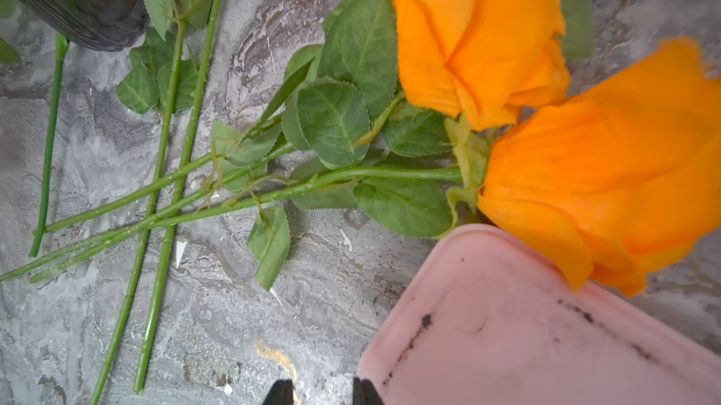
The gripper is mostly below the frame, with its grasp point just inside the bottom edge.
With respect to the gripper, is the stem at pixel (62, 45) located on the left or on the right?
left
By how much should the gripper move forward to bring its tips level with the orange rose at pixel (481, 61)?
approx. 4.0 cm
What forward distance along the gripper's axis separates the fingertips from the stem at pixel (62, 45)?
approx. 24.4 cm
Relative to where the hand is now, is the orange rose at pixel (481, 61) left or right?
right
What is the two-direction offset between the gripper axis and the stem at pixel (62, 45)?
24.9 cm left, 11.8 cm up
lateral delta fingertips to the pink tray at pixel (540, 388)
7.6 cm right
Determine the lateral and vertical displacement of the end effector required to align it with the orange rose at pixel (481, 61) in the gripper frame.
4.9 cm right, 9.3 cm up
